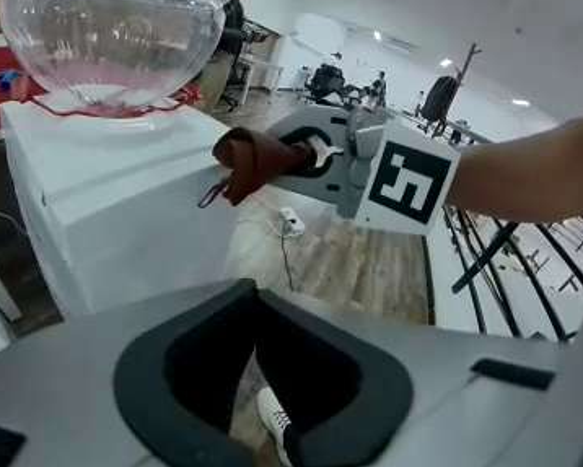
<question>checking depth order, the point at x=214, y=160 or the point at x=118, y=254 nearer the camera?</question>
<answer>The point at x=118, y=254.</answer>
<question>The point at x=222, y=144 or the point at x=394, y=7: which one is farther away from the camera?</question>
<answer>That's the point at x=394, y=7.</answer>
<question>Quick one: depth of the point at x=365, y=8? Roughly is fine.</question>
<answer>Its depth is about 3309 millimeters.</answer>
